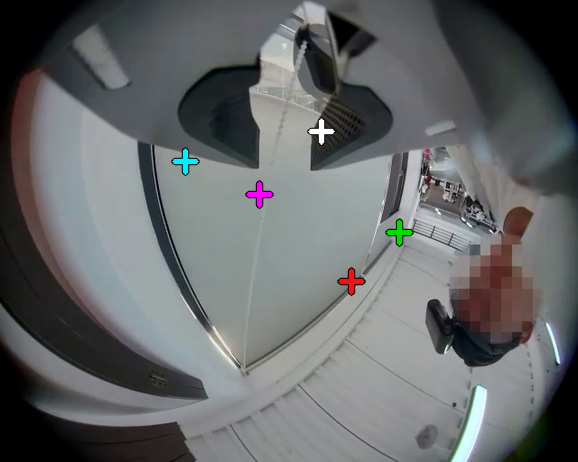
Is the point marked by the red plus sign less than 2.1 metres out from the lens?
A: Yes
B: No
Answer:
A: Yes
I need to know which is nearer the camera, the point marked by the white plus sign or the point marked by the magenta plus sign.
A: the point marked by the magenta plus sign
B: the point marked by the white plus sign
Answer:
B: the point marked by the white plus sign
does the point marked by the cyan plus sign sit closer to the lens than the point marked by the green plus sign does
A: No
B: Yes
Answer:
B: Yes
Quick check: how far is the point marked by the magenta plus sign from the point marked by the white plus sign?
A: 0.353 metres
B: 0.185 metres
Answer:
A: 0.353 metres
